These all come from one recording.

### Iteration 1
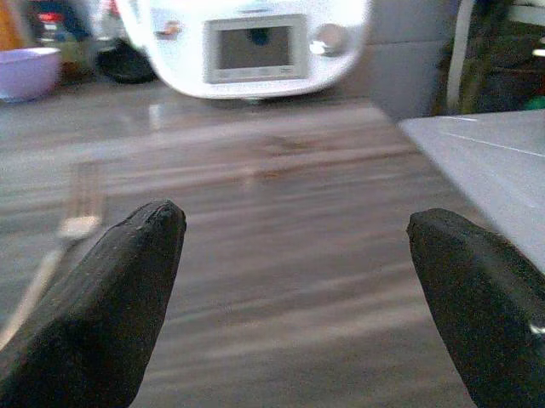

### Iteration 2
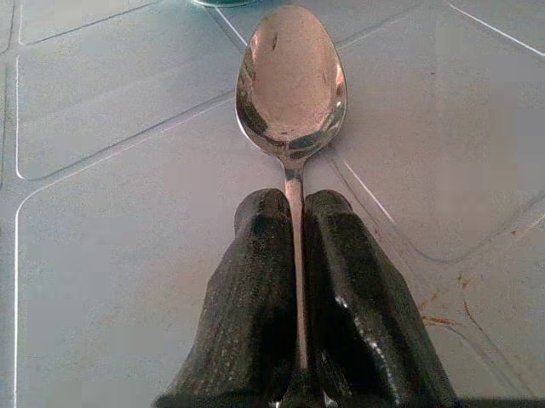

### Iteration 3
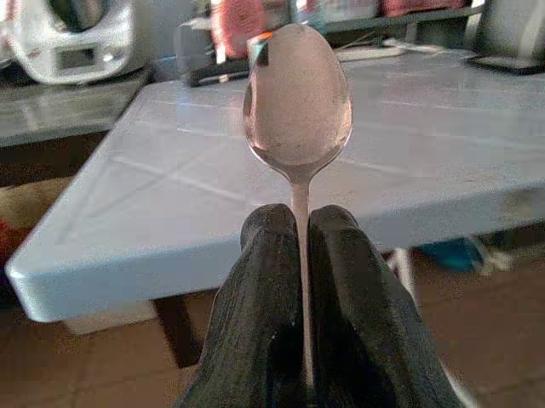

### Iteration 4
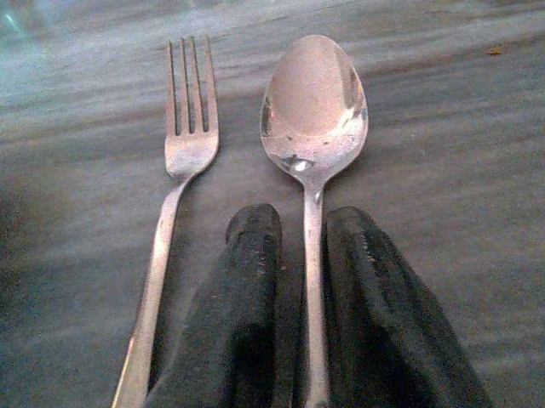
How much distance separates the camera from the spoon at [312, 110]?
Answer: 5.1 inches
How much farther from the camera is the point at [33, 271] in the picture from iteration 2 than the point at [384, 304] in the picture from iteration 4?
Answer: 1.5 inches
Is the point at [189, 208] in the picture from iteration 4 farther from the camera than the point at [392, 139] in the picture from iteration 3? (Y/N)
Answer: N
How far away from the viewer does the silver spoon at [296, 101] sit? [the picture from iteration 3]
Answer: 4.9 inches
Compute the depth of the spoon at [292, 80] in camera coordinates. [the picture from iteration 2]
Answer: 5.1 inches
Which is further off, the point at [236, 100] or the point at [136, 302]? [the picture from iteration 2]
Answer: the point at [236, 100]
